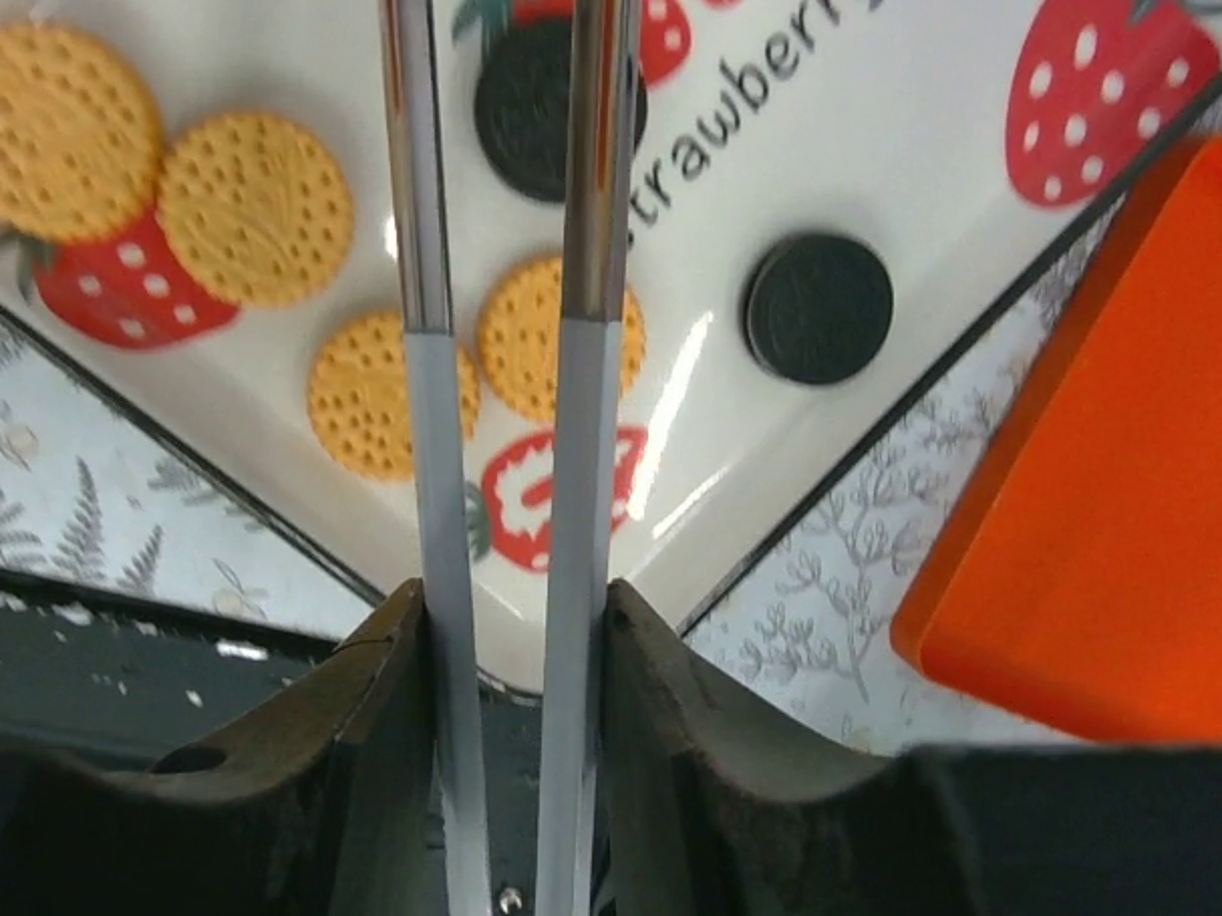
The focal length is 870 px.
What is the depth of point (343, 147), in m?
0.229
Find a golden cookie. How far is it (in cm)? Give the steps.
Location: (256, 206)
Edge pixels: (173, 251), (338, 168)
Size in the image = √((338 - 173)² + (251 - 168)²) = 185 px
Real size ≈ 4.7 cm
Distance from the camera = focal length × real size / size in the image = 870 × 4.7 / 185 = 22.1 cm
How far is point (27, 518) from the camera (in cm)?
24.5
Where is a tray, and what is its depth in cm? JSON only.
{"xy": [880, 121], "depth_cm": 25.5}
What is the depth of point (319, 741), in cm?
8.0
